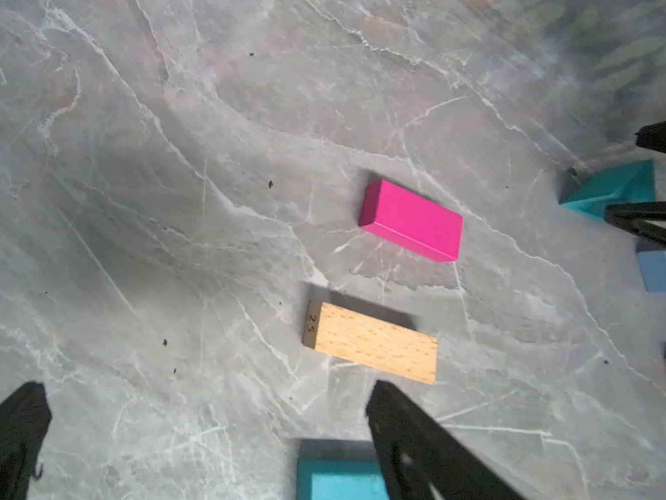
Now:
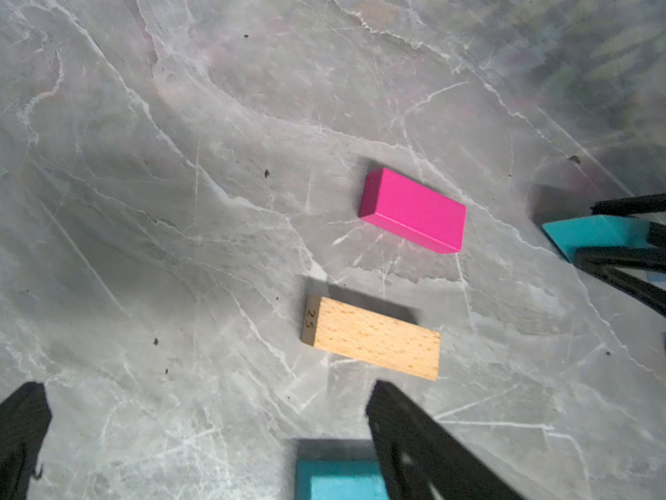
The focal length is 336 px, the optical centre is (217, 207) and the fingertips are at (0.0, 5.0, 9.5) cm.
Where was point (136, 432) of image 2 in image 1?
[146, 428]
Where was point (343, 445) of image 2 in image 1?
[343, 446]
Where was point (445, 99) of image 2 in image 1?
[443, 113]
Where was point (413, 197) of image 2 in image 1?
[411, 207]
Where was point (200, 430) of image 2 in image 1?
[206, 428]
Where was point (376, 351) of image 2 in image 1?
[374, 355]
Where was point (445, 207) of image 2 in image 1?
[442, 217]
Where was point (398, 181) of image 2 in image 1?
[396, 192]
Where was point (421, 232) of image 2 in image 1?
[419, 241]
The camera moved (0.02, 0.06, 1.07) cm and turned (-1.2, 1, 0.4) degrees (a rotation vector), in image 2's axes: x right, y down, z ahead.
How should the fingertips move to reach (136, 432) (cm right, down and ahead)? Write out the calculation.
In image 1: (146, 428)
Lens distortion: small
Without the rotation = (146, 428) rotated by (1.2, -1, -0.4) degrees = (142, 419)
Disparity in y = 419 - 432 = -13 px
Pixels from centre = 419 - 207 = 212 px
Depth = (focal length * move down - pixels from centre * move ahead) / disparity = (336 * 0.06 - 212 * 1.07) / (-13) = (20.16 - 226.84) / (-13) = -206.68 / (-13) = 15.9 cm
Right of the camera ≈ -3.8 cm
Down from the camera ≈ 10.0 cm
From the fingertips = (right, down, depth) - fingertips = (-3.8, 10.0, 15.9) - (0.0, 5.0, 9.5) = (-3.8, 5.0, 6.4) cm
If I closed now, would that point be between the fingertips? no
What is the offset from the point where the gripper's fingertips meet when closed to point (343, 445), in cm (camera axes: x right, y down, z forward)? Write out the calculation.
In image 1: (343, 446)
Lens distortion: small
Without the rotation = (343, 446) rotated by (1.2, -1, -0.4) degrees = (336, 433)
Disparity in y = 433 - 445 = -12 px
Pixels from centre = 433 - 207 = 226 px
Depth = (focal length * move down - pixels from centre * move ahead) / disparity = (336 * 0.06 - 226 * 1.07) / (-12) = (20.16 - 241.82) / (-12) = -221.66 / (-12) = 18.5 cm
Right of the camera ≈ 7.0 cm
Down from the camera ≈ 12.3 cm
From the fingertips = (right, down, depth) - fingertips = (7.0, 12.3, 18.5) - (0.0, 5.0, 9.5) = (7.0, 7.3, 9.0) cm
If I closed now, would that point be between the fingertips? no
